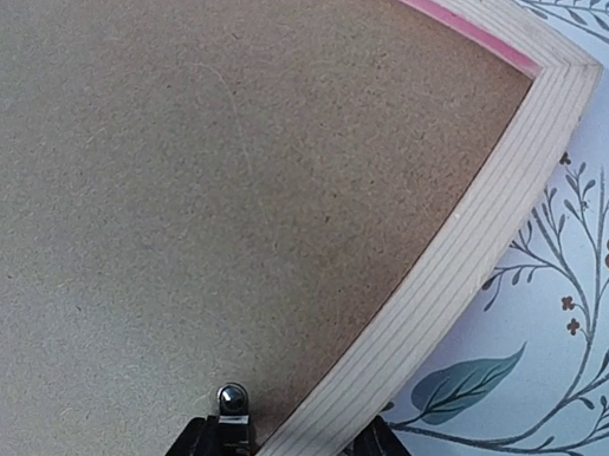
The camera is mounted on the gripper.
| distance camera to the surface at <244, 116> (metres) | 0.11 |
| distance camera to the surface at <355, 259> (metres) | 0.10 |
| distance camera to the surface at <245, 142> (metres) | 0.11 |
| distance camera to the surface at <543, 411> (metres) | 0.09 |
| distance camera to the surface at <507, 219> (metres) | 0.09 |
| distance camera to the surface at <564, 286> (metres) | 0.09 |
